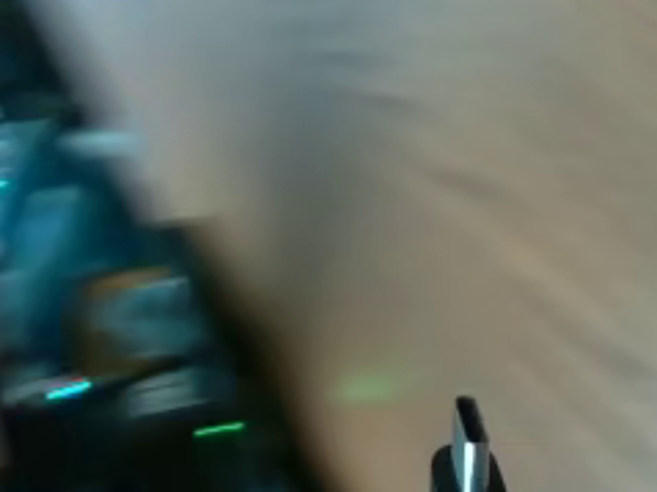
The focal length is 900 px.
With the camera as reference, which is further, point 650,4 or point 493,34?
point 493,34

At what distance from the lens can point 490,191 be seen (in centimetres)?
25.8

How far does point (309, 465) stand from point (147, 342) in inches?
4.55

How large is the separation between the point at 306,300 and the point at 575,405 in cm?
18.3

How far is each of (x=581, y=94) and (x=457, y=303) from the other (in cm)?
9.4

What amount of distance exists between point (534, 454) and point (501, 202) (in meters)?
0.077

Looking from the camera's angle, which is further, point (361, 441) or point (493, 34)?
point (361, 441)

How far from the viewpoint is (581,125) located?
216 millimetres

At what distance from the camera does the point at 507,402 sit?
10.67 inches

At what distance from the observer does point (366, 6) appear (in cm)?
30.6

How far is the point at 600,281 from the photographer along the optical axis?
0.720 feet

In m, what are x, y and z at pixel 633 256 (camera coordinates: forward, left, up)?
(0.207, -0.074, -0.003)

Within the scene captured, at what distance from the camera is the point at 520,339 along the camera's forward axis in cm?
25.7

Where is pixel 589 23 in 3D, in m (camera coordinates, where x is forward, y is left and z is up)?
(0.207, -0.063, 0.054)

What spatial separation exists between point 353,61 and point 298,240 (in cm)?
10.3

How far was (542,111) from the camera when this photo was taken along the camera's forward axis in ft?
0.753

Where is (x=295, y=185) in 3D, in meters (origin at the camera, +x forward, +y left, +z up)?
(0.392, 0.012, 0.026)

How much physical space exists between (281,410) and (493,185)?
225mm

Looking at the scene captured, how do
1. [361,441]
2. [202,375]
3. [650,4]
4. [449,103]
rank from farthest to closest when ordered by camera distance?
[202,375]
[361,441]
[449,103]
[650,4]

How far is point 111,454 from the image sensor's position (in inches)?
16.53

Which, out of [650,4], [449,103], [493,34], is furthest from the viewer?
[449,103]

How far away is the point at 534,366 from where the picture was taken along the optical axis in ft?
0.832

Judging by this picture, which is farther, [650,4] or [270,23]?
[270,23]
